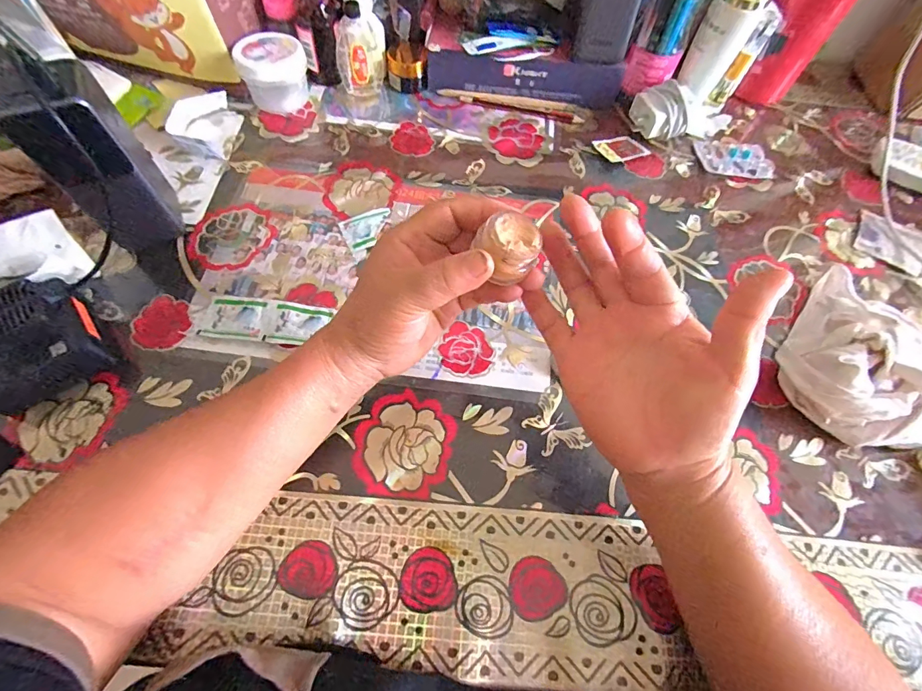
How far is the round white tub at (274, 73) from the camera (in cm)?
44.9
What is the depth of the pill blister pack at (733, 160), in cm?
47.1
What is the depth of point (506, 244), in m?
0.212
